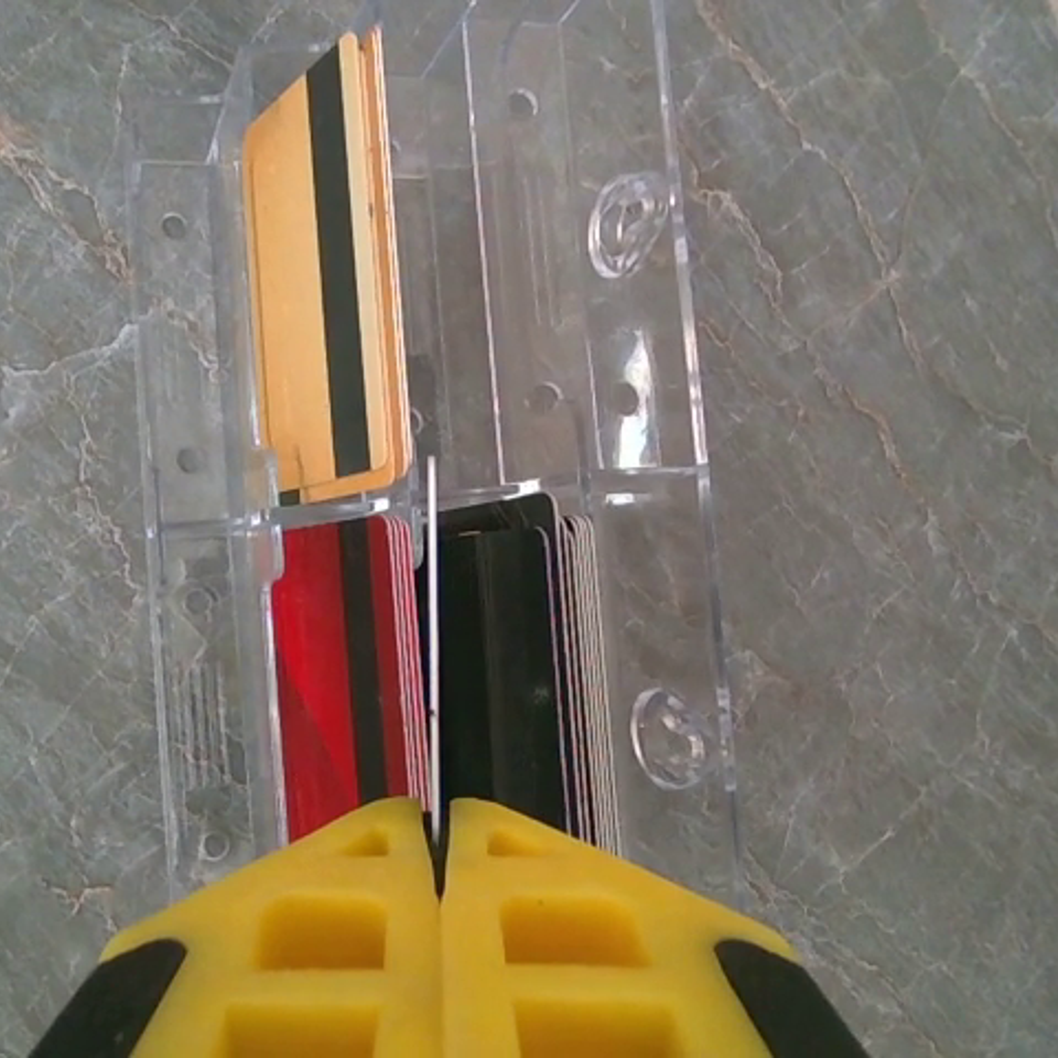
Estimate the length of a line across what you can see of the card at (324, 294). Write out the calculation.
True size ≈ 8.7 cm
Edges: (308, 74), (339, 494)
Size in pixels = √((339 − 308)² + (494 − 74)²) = 421 px
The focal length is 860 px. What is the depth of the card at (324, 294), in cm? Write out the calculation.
Distance = focal length × true size ÷ size in pixels = 860 × 8.7 ÷ 421 = 17.8 cm
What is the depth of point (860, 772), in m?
0.262
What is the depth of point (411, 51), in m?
0.244
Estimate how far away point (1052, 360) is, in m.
0.288
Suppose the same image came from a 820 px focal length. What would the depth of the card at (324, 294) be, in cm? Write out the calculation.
Distance = focal length × true size ÷ size in pixels = 820 × 8.7 ÷ 421 = 16.9 cm
